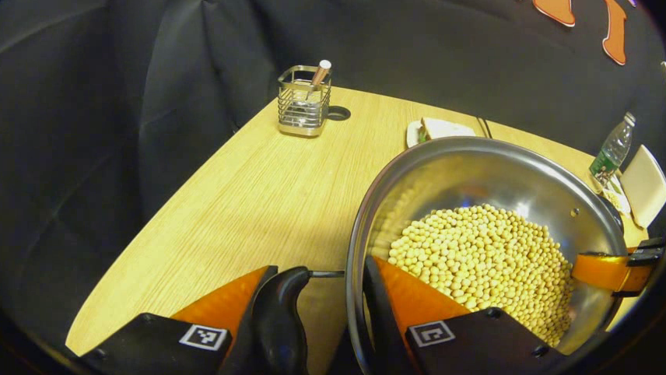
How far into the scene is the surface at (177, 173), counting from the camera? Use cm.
approximately 53.7 cm
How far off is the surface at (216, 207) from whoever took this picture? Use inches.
approximately 10.5 in
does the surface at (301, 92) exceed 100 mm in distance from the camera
yes
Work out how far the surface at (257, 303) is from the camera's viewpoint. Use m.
approximately 0.105 m
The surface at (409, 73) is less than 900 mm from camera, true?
yes
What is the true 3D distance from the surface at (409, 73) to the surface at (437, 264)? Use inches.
approximately 18.6 in
